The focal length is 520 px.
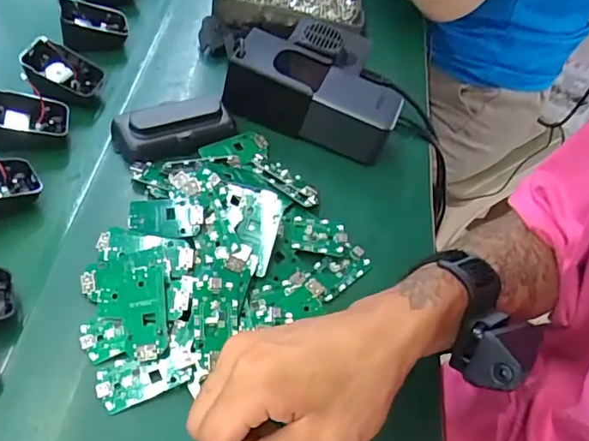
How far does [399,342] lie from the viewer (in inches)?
10.36

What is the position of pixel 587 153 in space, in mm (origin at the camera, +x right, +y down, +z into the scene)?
(192, -42, 373)

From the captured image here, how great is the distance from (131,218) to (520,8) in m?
0.563

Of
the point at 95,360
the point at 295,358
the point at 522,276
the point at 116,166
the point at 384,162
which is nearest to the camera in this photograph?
the point at 295,358

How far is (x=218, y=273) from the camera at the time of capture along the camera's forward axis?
1.201 feet

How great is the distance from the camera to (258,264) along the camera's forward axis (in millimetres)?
386

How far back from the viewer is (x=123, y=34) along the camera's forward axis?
1.777ft

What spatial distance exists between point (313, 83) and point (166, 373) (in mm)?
289

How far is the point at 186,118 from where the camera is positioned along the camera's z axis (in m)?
0.454

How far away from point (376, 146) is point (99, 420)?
1.090 feet

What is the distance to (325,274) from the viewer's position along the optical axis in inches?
16.28

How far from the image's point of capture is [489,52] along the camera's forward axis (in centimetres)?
72.8

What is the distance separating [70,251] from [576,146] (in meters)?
0.373

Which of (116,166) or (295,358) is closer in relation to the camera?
(295,358)

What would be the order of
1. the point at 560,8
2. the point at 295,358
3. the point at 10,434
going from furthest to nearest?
the point at 560,8
the point at 10,434
the point at 295,358

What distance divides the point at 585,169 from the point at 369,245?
15.7 cm

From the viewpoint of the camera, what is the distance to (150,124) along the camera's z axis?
1.432 ft

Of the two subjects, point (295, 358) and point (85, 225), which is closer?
point (295, 358)

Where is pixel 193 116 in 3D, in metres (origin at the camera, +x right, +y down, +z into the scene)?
(-0.091, -0.092, 0.459)

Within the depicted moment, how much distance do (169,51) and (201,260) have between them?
0.891 feet

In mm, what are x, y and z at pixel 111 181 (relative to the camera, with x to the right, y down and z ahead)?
(-158, -34, 432)

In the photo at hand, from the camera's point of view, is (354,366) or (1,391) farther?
(1,391)

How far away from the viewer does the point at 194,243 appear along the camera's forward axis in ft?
1.249
